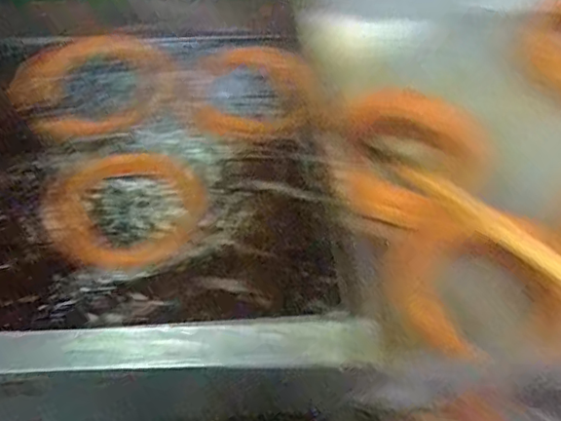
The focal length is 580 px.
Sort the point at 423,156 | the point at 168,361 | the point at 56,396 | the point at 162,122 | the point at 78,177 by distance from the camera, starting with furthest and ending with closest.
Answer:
the point at 56,396 → the point at 162,122 → the point at 78,177 → the point at 423,156 → the point at 168,361

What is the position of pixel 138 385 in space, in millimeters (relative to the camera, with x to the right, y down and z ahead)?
(-296, 365, 1218)

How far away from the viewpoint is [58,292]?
672 mm

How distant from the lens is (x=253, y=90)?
85.7 centimetres

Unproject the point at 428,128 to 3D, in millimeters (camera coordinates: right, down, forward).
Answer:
(166, -93, 658)

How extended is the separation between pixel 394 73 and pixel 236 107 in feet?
1.068

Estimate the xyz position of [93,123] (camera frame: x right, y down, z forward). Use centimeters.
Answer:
(-26.1, -12.2, 81.8)

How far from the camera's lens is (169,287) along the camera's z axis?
0.693 metres

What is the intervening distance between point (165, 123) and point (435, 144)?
0.394 metres

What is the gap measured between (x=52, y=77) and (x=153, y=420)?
2.428 feet

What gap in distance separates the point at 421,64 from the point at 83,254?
647 millimetres

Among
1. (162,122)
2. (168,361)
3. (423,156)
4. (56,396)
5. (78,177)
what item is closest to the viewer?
(168,361)

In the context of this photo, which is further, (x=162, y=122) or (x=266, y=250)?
(x=162, y=122)

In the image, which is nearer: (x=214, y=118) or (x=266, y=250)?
(x=266, y=250)

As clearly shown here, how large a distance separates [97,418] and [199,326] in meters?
0.773

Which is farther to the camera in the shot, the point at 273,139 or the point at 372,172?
the point at 273,139

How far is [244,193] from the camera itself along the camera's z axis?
2.479 ft

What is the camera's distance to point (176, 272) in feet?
2.301

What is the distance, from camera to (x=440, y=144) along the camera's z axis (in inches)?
26.07

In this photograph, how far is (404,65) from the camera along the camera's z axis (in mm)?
1012

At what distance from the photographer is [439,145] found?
661mm

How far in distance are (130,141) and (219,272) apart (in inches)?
10.27

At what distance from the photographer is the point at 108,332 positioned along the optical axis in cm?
57.5
